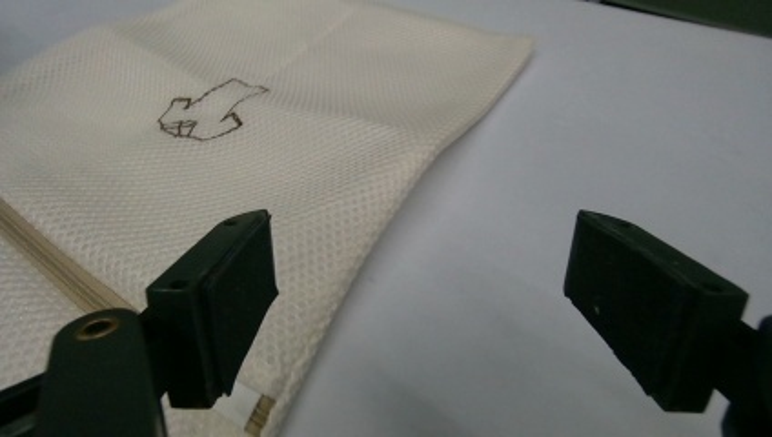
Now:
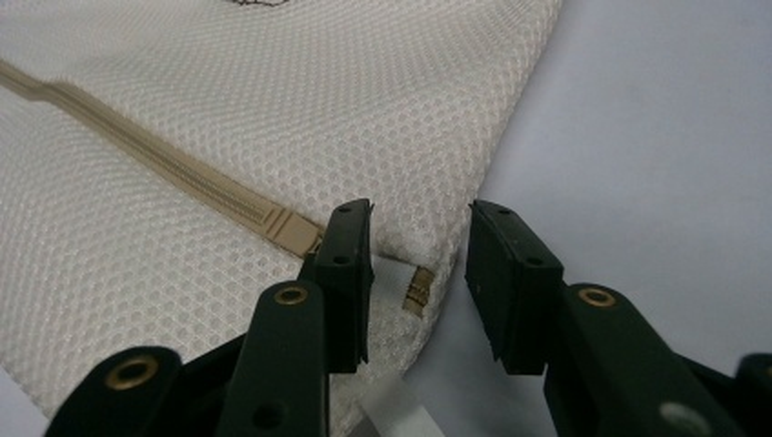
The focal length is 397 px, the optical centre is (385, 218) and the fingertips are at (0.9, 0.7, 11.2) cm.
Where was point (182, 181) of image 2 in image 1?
[266, 361]
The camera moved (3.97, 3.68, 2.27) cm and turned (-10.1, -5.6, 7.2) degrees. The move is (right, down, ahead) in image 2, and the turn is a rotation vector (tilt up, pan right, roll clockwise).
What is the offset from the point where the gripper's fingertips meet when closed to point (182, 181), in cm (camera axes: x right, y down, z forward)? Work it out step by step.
In image 1: (266, 361)
Lens distortion: small
Corrected for the turn = (266, 361) rotated by (10.1, 5.6, -7.2) degrees = (325, 294)
Parallax in x = 325 - 182 = 143 px
Pixels from centre = 325 - 385 = -60 px
Depth = (focal length * move right - pixels from centre * move ahead) / parallax = (397 * 3.97 - (-60) * 2.27) / 143 = (1576.09 - (-136.2)) / 143 = 1712.29 / 143 = 12.0 cm
Right of the camera = (x - centre x) * depth / focal length = (182 - 385) * 12.0 / 397 = -6.1 cm
Down from the camera = (y - centre y) * depth / focal length = (181 - 218) * 12.0 / 397 = -1.1 cm
Offset = (right, down, depth) - fingertips = (-6.1, -1.1, 12.0) - (0.9, 0.7, 11.2) = (-7.0, -1.8, 0.8) cm
Would the fingertips close on that exact spot? no
